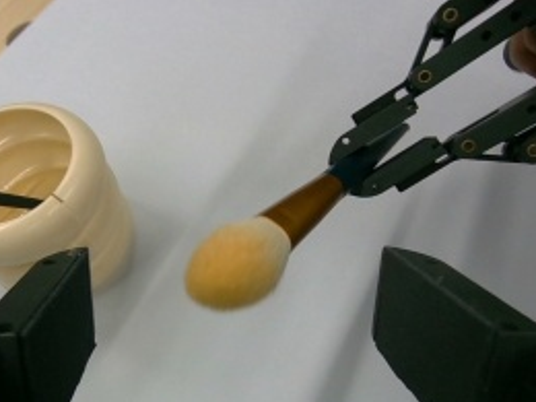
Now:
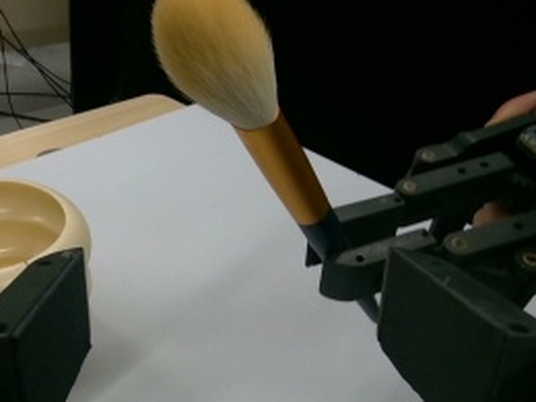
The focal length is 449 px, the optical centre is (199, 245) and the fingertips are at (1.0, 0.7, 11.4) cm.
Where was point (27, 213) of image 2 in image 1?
[31, 132]
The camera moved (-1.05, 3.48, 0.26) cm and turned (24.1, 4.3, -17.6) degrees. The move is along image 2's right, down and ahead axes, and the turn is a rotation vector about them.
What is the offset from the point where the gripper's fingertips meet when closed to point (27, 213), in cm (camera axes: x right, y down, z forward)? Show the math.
Match in image 1: (31, 132)
Lens distortion: small
With the camera's turn undone = (31, 132) rotated by (-24.1, -4.3, 17.6) degrees = (12, 270)
Disparity in y = 270 - 213 = 57 px
Pixels from centre = 270 - 245 = 25 px
Depth = (focal length * move down - pixels from centre * move ahead) / disparity = (449 * 3.48 - 25 * 0.26) / 57 = (1562.52 - 6.5) / 57 = 1556.02 / 57 = 27.3 cm
Right of the camera = (x - centre x) * depth / focal length = (27 - 199) * 27.3 / 449 = -10.5 cm
Down from the camera = (y - centre y) * depth / focal length = (213 - 245) * 27.3 / 449 = -1.9 cm
From the fingertips = (right, down, depth) - fingertips = (-10.5, -1.9, 27.3) - (1.0, 0.7, 11.4) = (-11.5, -2.6, 15.9) cm
Between the fingers? no
